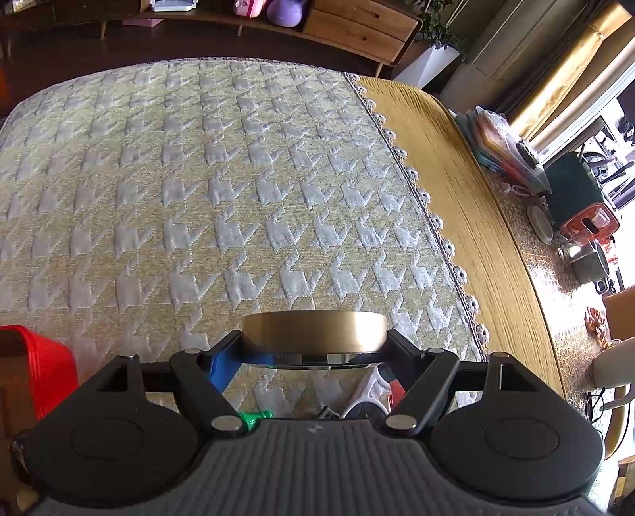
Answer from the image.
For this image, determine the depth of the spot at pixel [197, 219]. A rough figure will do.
23 centimetres

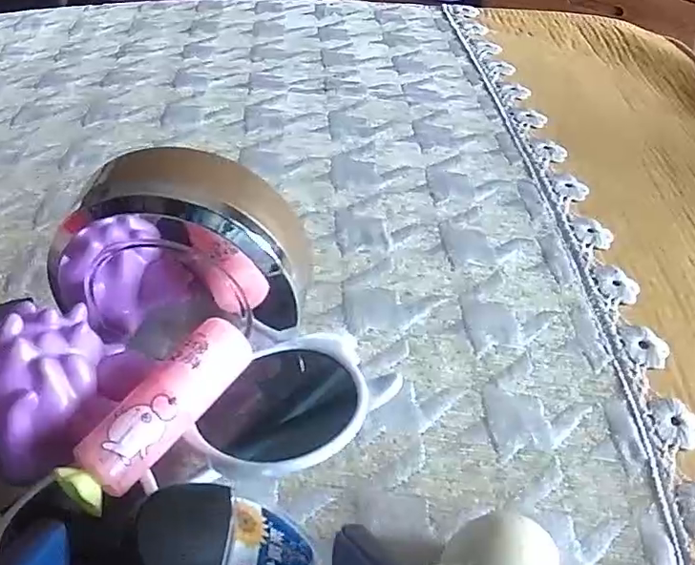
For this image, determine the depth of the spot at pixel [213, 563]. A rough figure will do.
14 centimetres

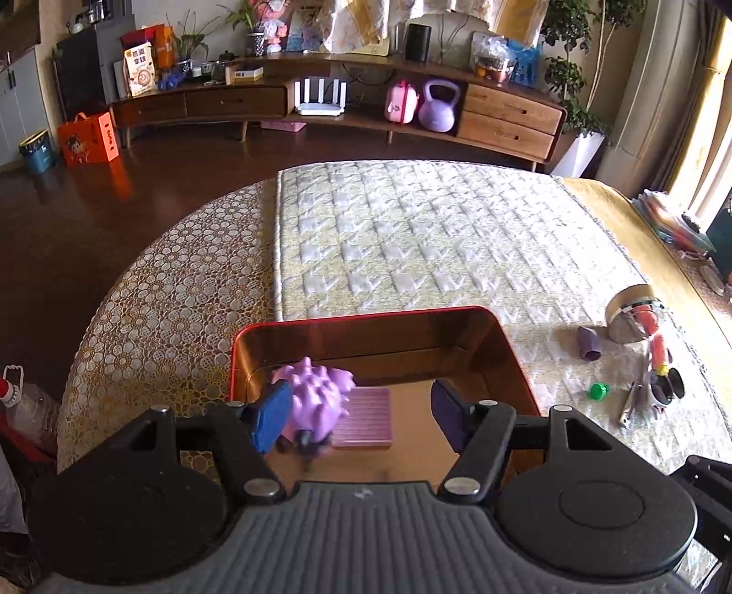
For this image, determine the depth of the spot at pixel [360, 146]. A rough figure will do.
164 centimetres

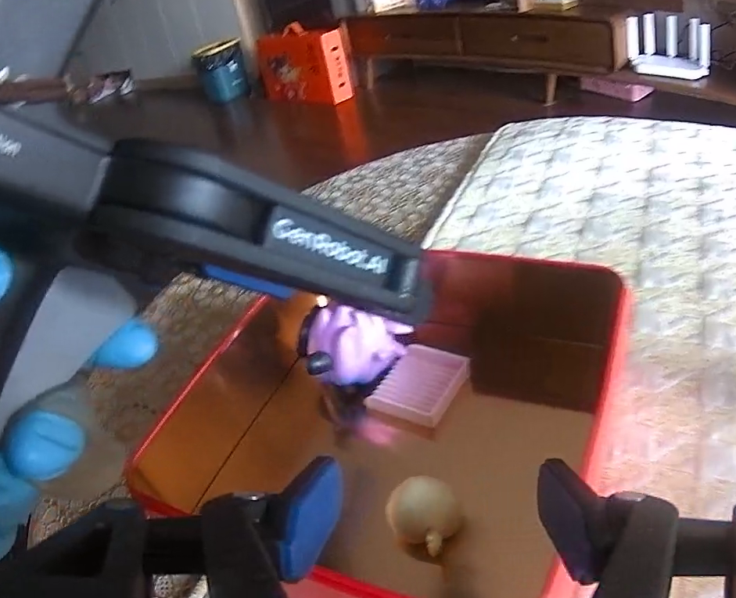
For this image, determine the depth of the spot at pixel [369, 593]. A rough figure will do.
16 centimetres

